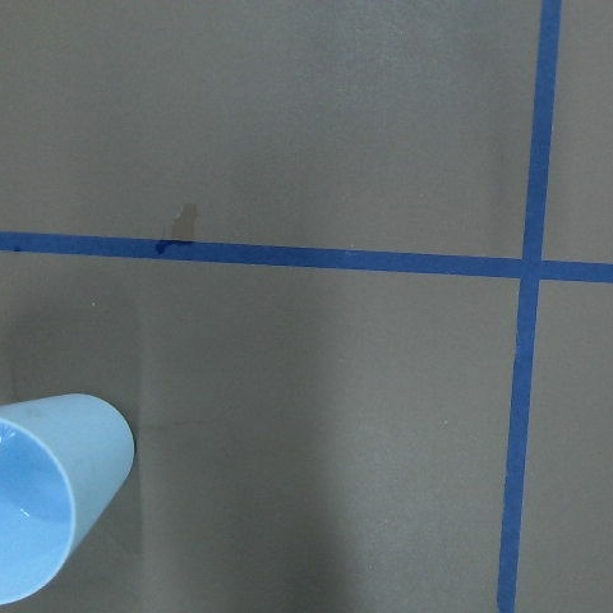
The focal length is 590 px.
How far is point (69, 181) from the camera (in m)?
0.30
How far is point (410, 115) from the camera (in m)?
0.30
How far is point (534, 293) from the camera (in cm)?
30.4
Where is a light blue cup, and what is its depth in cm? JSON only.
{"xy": [32, 503], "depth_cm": 29.5}
